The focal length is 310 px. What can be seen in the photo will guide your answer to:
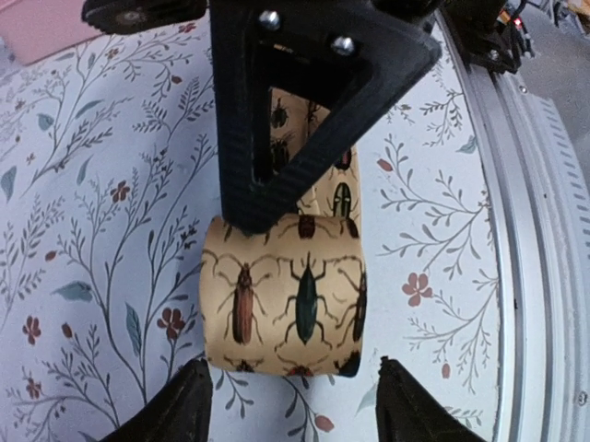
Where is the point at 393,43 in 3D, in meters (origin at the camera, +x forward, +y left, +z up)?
(0.068, -0.025, 0.043)

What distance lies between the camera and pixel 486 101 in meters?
0.230

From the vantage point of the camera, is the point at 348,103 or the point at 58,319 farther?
the point at 58,319

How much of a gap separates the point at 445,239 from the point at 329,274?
106 mm

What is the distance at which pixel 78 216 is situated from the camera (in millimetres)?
167

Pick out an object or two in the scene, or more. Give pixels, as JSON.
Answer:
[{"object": "rolled tan beetle-print fabric tie", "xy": [286, 308]}]

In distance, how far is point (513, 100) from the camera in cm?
23.3

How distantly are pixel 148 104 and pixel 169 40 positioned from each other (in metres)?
0.085

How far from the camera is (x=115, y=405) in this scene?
12.5 centimetres

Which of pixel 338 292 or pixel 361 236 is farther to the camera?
pixel 361 236

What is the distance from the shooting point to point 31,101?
21.1 cm

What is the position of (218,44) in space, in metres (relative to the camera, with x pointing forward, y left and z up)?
(0.075, 0.020, 0.047)

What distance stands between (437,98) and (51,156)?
1.002ft

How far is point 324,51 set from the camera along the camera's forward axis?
0.248ft

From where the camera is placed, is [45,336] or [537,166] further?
[537,166]

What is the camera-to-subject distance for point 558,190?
0.194 metres

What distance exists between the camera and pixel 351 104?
0.079 meters

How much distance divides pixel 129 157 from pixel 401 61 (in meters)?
0.179
